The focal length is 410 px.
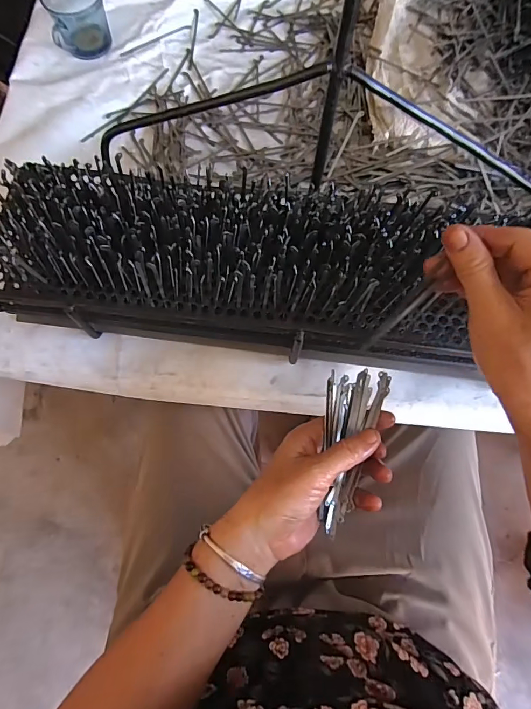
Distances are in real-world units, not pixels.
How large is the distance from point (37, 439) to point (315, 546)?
84.2cm

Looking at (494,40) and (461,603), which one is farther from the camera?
(494,40)

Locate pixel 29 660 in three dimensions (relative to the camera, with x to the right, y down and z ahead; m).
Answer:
(-0.492, 0.635, 0.859)

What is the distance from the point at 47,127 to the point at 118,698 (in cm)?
59.8

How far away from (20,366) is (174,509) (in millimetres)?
220

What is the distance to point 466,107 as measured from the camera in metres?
0.524

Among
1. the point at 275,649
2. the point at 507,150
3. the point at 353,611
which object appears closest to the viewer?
the point at 275,649

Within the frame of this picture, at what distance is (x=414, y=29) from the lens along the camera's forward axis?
552 millimetres

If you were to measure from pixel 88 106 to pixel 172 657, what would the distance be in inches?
23.92

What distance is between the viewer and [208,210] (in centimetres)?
34.9

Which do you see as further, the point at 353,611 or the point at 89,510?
the point at 89,510

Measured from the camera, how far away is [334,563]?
408 millimetres

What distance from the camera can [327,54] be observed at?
22.11 inches

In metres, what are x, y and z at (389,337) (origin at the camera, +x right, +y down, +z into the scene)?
(0.109, -0.016, 0.359)

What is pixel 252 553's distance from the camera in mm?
288

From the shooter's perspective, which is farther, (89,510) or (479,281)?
(89,510)

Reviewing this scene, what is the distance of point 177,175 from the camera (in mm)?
498

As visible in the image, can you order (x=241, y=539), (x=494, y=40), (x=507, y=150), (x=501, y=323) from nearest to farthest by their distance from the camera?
(x=501, y=323), (x=241, y=539), (x=507, y=150), (x=494, y=40)

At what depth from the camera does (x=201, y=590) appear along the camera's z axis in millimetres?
281

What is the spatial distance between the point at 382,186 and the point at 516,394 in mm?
322

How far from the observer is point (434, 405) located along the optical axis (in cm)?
42.0

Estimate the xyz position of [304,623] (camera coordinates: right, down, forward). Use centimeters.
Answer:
(3.2, 22.4, 34.8)

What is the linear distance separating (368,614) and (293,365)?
24.1cm
